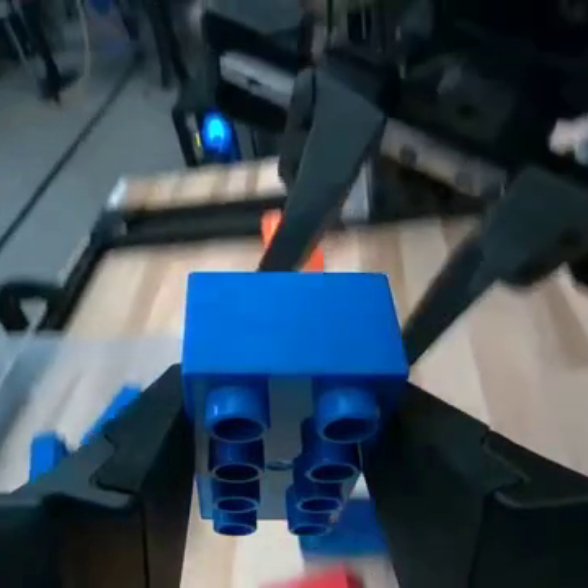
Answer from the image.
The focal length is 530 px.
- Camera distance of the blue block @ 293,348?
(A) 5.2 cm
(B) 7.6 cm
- B
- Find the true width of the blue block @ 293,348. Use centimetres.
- 3.2 cm
